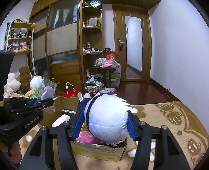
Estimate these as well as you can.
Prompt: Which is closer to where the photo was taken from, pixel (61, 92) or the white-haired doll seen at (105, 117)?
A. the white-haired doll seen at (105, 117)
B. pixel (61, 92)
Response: A

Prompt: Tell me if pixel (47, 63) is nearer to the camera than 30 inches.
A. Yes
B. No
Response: B

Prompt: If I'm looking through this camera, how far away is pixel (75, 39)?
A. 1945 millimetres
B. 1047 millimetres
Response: B

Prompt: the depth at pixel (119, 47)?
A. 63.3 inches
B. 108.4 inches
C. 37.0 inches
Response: A

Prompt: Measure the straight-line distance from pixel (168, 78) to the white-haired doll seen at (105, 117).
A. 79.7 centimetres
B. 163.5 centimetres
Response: B

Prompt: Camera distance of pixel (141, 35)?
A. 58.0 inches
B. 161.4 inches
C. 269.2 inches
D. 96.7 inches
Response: A

